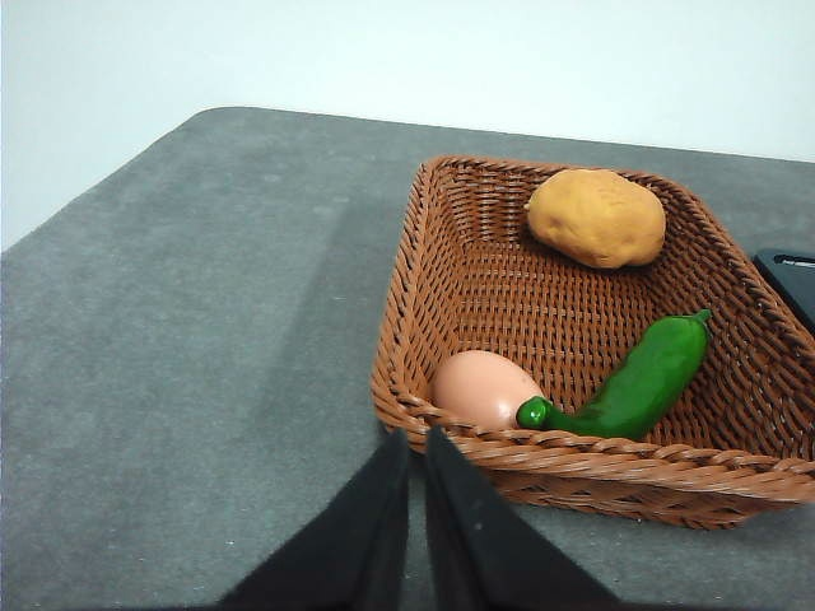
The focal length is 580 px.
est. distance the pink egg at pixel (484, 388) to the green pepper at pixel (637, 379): 7.8 centimeters
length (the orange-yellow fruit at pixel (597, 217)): 9.1 centimeters
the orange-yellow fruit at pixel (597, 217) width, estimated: 6.3 centimeters
